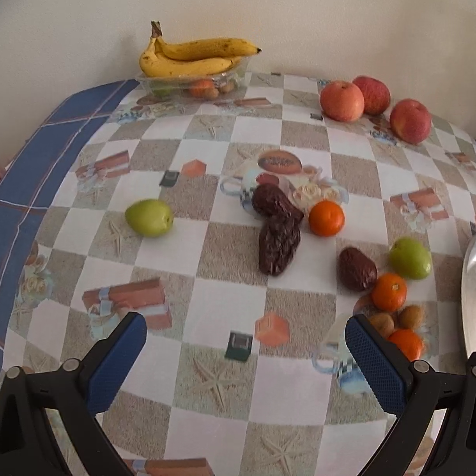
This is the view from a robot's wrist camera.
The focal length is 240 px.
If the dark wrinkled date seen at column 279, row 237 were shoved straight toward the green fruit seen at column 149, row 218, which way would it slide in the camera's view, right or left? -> left
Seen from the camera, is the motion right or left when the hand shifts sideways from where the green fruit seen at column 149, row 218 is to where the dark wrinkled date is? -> right
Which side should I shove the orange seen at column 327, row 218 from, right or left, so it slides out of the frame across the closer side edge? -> left
